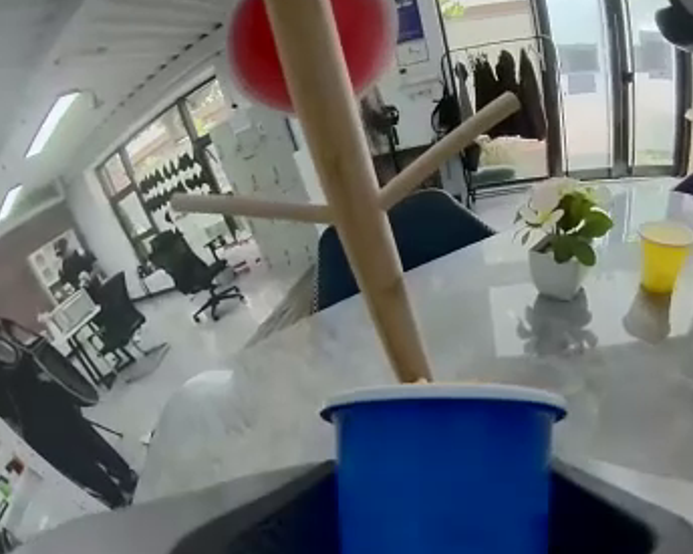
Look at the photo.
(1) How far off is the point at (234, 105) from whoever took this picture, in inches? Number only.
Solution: 117.4
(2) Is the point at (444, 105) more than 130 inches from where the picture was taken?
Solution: nope
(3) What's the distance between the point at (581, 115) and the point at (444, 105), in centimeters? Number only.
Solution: 150.2
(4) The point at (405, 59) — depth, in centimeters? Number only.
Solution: 257.7
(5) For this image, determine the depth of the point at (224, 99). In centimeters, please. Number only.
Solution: 336.8
